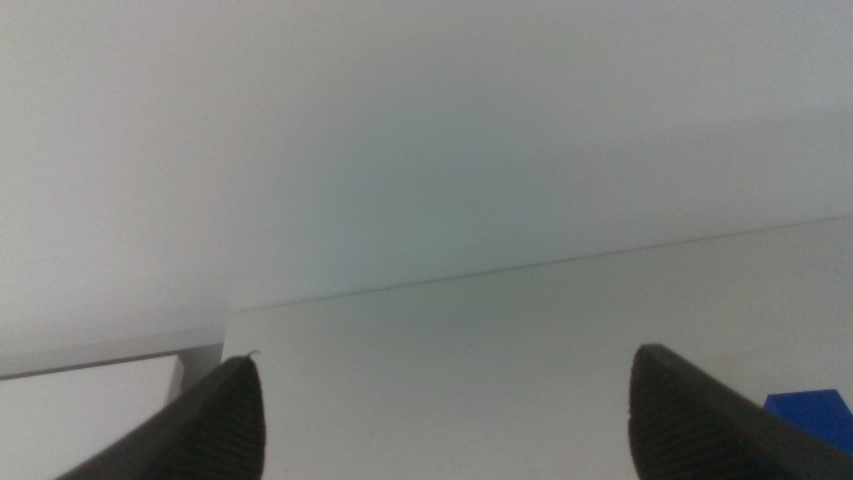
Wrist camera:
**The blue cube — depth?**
~43.3 cm

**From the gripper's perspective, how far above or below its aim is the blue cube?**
Down by 19.8 cm

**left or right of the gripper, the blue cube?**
Right

